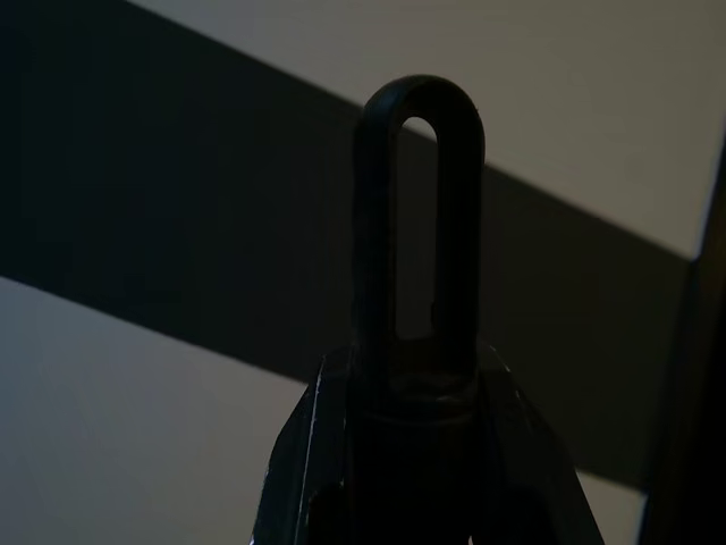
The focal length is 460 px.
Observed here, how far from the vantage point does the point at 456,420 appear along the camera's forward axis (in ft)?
0.235

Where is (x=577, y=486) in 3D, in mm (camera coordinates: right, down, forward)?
(30, 30, 64)

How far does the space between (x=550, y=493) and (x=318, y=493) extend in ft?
0.104

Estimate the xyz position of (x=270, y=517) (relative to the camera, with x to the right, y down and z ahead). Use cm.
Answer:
(-1.2, 3.3, 6.0)

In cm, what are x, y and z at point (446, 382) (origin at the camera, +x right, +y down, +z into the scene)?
(1.4, 1.8, 7.4)

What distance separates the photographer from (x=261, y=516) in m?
0.061

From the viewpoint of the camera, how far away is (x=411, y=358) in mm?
77

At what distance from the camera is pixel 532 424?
72 millimetres

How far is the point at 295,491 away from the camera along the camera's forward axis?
62 mm

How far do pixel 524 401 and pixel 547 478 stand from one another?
1.4cm

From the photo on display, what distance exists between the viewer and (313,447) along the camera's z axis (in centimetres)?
6.7

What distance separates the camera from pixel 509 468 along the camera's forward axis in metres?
0.065

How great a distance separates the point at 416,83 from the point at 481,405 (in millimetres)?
52

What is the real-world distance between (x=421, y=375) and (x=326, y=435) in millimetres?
18

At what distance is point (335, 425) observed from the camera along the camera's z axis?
0.071 metres

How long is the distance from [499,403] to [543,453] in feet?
0.034

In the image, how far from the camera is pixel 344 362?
83 mm
